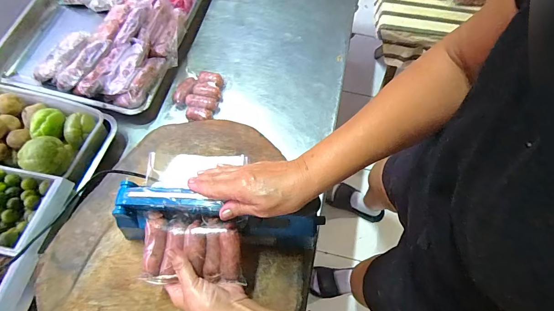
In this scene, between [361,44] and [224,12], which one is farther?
[361,44]

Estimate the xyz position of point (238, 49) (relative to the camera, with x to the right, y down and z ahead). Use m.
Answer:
(-0.098, -0.271, 0.788)

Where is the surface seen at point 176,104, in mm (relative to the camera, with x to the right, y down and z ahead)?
(-223, -113, 689)

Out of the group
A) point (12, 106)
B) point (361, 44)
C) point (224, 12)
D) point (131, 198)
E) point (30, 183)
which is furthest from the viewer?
point (361, 44)

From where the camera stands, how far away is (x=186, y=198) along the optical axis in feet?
1.332

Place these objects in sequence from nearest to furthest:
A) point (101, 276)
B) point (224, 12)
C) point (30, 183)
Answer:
1. point (101, 276)
2. point (30, 183)
3. point (224, 12)

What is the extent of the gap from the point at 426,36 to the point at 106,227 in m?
0.786

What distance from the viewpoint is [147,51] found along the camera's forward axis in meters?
0.684

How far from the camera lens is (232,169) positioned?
1.365ft

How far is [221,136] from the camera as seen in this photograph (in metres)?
0.588

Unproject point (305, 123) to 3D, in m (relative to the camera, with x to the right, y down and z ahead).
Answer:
(0.064, -0.074, 0.706)

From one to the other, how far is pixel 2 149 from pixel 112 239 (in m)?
0.297

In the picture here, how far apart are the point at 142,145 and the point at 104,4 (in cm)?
47.7

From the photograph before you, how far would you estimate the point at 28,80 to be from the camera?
703mm

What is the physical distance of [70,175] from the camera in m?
0.543

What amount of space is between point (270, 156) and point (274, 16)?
45.3 centimetres

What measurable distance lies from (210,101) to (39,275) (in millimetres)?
430

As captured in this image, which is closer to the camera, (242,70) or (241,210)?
(241,210)

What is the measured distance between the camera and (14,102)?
2.009ft

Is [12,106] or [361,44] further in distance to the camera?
[361,44]

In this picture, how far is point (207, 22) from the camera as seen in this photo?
0.816m

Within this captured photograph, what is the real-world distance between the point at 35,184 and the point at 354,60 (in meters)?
1.458

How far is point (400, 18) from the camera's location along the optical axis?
74.9cm
